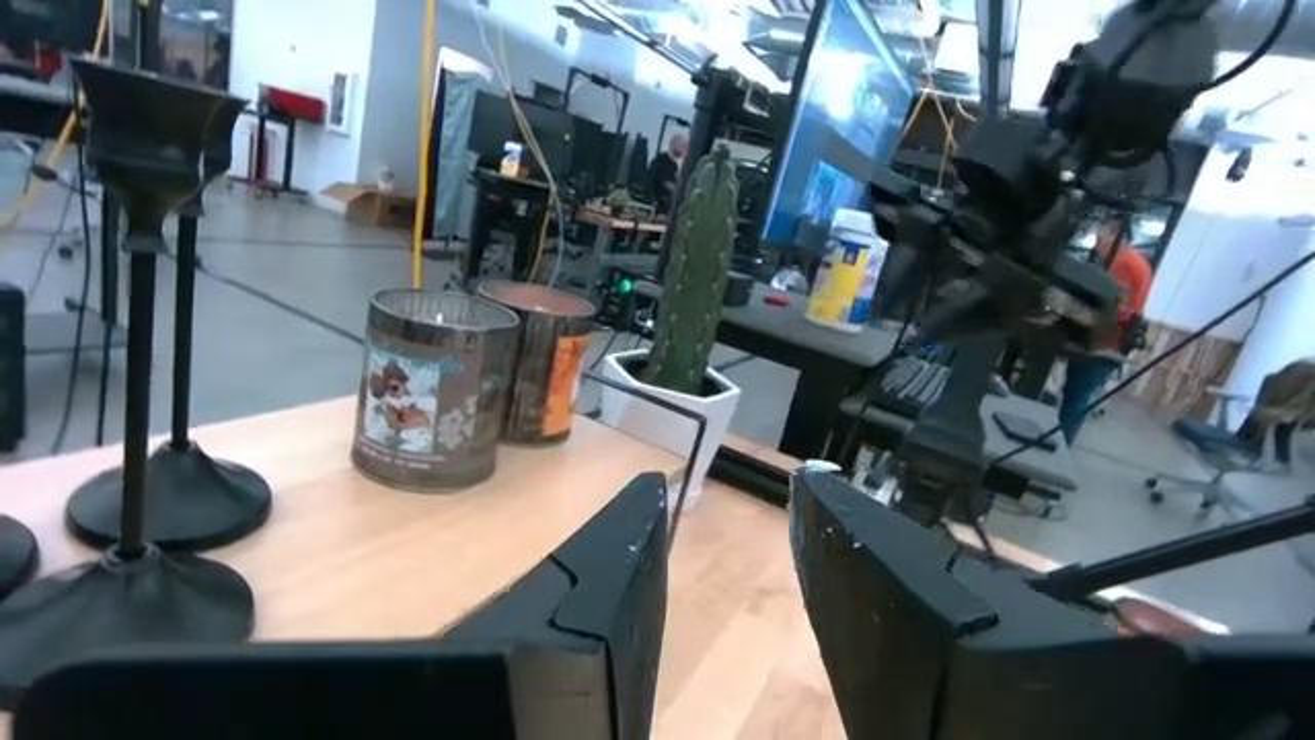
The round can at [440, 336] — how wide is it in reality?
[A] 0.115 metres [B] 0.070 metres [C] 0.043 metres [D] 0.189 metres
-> [B] 0.070 metres
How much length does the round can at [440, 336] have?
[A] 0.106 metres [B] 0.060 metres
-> [A] 0.106 metres
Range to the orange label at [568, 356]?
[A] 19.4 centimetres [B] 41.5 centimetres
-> [B] 41.5 centimetres
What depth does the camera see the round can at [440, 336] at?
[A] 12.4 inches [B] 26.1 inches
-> [A] 12.4 inches
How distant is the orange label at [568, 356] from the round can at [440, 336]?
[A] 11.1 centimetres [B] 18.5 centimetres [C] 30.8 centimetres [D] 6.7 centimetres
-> [A] 11.1 centimetres
